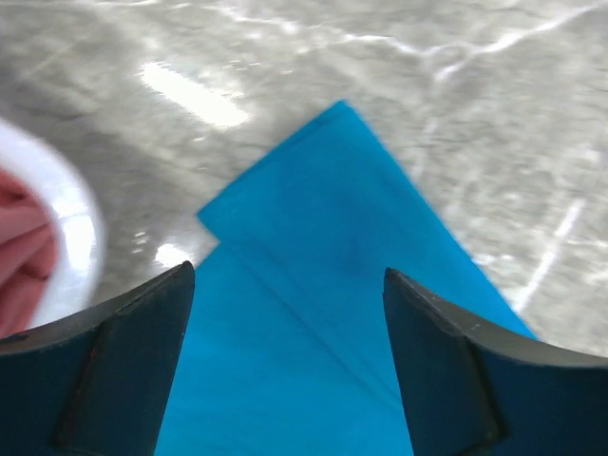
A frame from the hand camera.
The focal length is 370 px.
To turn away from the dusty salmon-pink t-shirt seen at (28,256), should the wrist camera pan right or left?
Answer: right
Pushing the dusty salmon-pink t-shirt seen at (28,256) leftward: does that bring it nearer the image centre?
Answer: no
